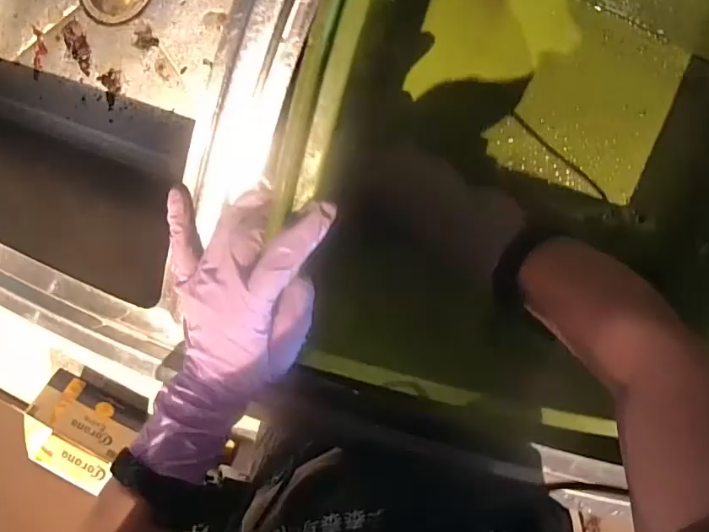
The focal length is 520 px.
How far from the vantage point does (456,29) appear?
1.569 feet

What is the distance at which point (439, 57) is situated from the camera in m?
0.494

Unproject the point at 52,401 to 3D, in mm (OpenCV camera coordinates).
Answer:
(-923, 402, 1349)

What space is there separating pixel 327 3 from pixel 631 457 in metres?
0.283

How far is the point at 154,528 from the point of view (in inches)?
11.39

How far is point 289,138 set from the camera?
0.274 m

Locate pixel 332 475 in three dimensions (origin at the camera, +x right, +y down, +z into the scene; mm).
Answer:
(-19, 166, 391)

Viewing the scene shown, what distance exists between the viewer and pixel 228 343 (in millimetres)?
327

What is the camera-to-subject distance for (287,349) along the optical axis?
0.331m

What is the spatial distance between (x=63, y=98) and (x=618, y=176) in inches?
29.74

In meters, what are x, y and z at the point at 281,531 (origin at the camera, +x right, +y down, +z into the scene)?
(-0.057, 0.196, 0.348)

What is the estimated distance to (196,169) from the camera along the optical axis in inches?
12.67

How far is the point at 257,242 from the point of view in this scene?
30.8 cm

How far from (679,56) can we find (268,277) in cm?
49.1

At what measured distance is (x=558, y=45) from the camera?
0.475 meters
